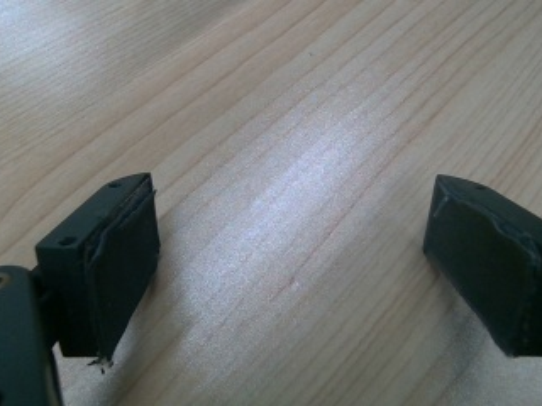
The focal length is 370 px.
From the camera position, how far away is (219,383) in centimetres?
9.1

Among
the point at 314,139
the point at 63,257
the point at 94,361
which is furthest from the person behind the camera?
the point at 314,139

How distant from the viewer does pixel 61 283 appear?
6.3 centimetres

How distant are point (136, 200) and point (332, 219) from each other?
0.06m

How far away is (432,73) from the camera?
0.13 metres

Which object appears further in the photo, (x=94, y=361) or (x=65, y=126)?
(x=65, y=126)

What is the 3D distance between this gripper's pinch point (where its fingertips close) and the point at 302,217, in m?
0.01

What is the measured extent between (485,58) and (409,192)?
0.224 feet

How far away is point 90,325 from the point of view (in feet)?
0.22

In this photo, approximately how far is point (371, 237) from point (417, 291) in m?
0.02

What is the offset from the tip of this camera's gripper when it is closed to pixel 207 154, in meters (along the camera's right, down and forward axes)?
(-0.025, -0.011, 0.010)

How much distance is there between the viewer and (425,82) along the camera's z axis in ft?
0.43

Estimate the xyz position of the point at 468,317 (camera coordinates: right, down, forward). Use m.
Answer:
(0.053, 0.031, 0.099)

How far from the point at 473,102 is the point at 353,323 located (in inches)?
3.53

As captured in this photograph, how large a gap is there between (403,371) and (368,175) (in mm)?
57

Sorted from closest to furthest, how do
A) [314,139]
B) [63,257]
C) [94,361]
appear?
1. [63,257]
2. [94,361]
3. [314,139]

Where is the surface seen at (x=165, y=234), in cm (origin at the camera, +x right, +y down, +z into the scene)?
(-3.1, 0.9, 10.7)

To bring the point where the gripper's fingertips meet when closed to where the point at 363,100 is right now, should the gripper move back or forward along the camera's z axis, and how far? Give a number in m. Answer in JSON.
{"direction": "forward", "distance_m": 0.021}

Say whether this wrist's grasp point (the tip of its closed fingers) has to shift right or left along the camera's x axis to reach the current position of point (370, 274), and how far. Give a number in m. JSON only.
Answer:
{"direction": "right", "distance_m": 0.023}

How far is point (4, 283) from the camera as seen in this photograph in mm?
62

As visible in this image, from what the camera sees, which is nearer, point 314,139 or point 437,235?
point 437,235

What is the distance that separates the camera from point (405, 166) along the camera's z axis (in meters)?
0.12

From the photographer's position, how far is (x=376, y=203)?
0.368ft

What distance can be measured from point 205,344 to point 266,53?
0.10 m

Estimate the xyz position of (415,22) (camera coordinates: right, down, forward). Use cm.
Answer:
(5.8, -7.2, 14.6)

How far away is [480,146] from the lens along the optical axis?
122mm

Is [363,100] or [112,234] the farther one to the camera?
[363,100]
